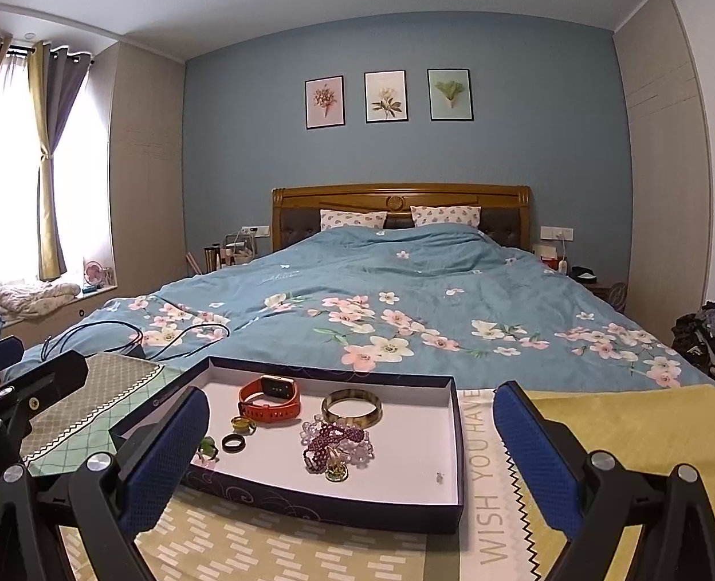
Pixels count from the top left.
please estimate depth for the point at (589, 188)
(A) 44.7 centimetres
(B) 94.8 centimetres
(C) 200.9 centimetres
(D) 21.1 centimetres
C
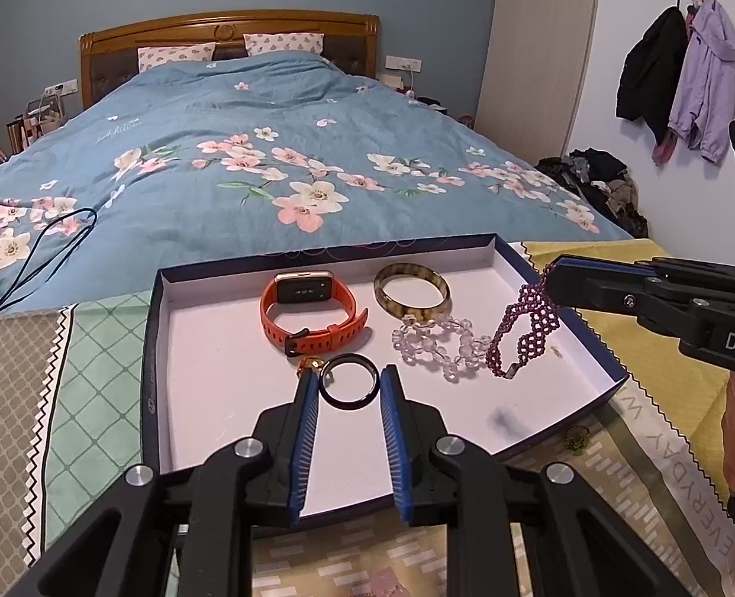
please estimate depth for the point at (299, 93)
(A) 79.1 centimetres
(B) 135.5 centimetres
B
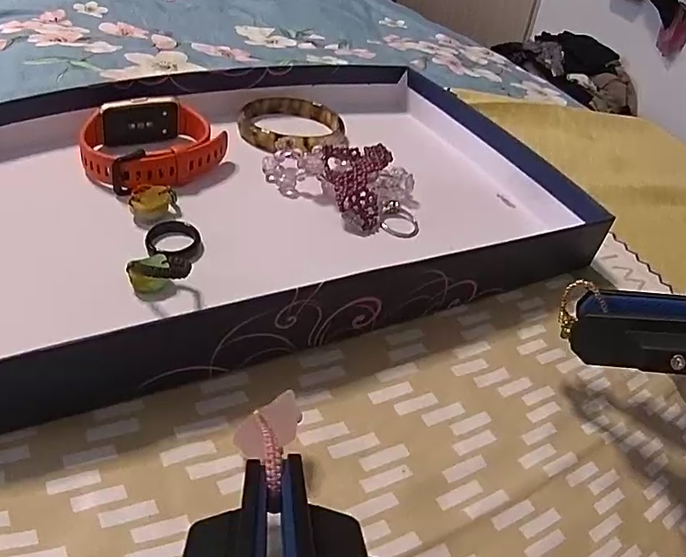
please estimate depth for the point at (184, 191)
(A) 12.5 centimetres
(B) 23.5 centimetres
B
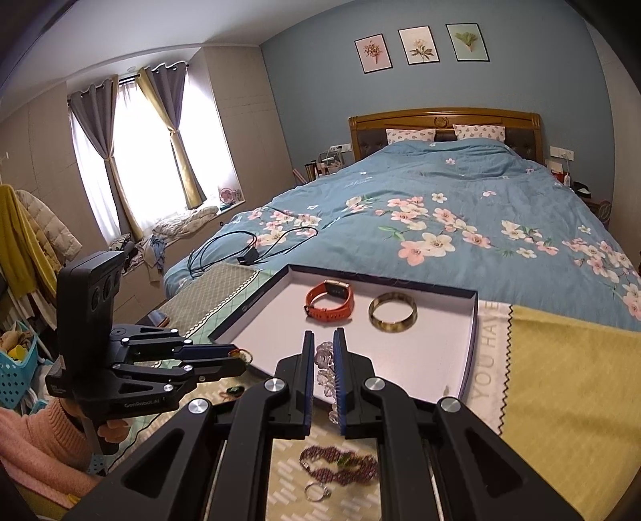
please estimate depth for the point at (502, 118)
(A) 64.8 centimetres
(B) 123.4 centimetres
B
